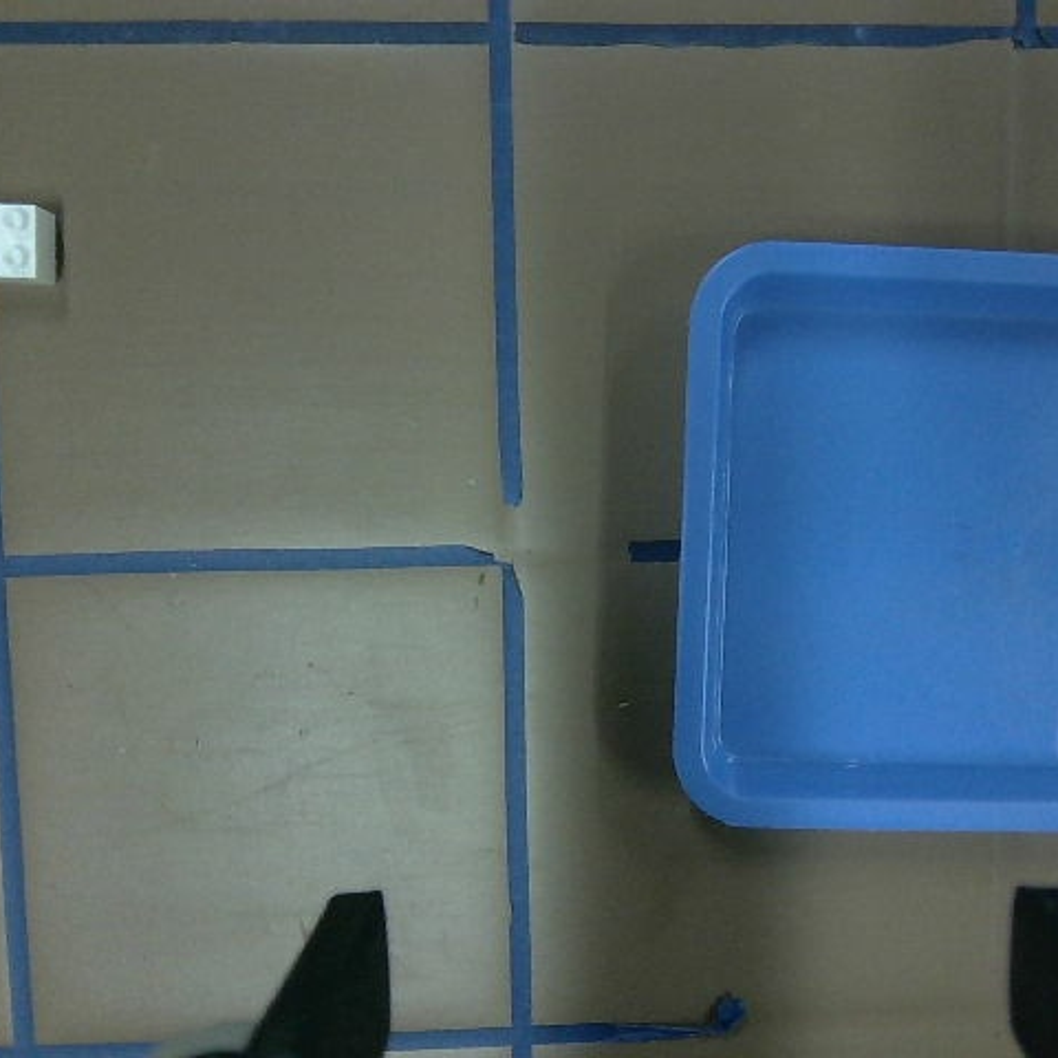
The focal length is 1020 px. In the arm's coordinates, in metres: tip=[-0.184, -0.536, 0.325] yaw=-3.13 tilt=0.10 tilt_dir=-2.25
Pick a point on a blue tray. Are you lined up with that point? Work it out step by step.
Blue tray: pixel (1003, 494)
Where the gripper would land: (614, 626)
Error right in the picture: about 0.190 m
Error up in the picture: about 0.059 m
Picture right, in the arm's axes = (cos(yaw), sin(yaw)) = (cos(-3.13), sin(-3.13)) = (-1.000, -0.012)
Picture up, in the arm's axes = (-sin(yaw), cos(yaw)) = (0.012, -1.000)
Move = error right * picture right + error up * picture up = 0.190 * (-1.000, -0.012) + 0.059 * (0.012, -1.000) = (-0.189, -0.061) m
Target = tip + move = (-0.184, -0.536) + (-0.189, -0.061) = (-0.373, -0.597) m
Length of the move = sqrt((-0.189)^2 + (-0.061)^2) = 0.199 m
Lined up (within 0.02 m)? 0.199 >= 0.02, so no
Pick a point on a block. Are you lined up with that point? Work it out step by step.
Block: pixel (9, 236)
Where the gripper would land: (614, 626)
Error right in the picture: about -0.264 m
Error up in the picture: about 0.183 m
Picture right, in the arm's axes = (cos(yaw), sin(yaw)) = (cos(-3.13), sin(-3.13)) = (-1.000, -0.012)
Picture up, in the arm's axes = (-sin(yaw), cos(yaw)) = (0.012, -1.000)
Move = error right * picture right + error up * picture up = -0.264 * (-1.000, -0.012) + 0.183 * (0.012, -1.000) = (0.266, -0.180) m
Target = tip + move = (-0.184, -0.536) + (0.266, -0.180) = (0.082, -0.716) m
Length of the move = sqrt(0.266^2 + (-0.180)^2) = 0.321 m
Lined up (within 0.02 m)? 0.321 >= 0.02, so no
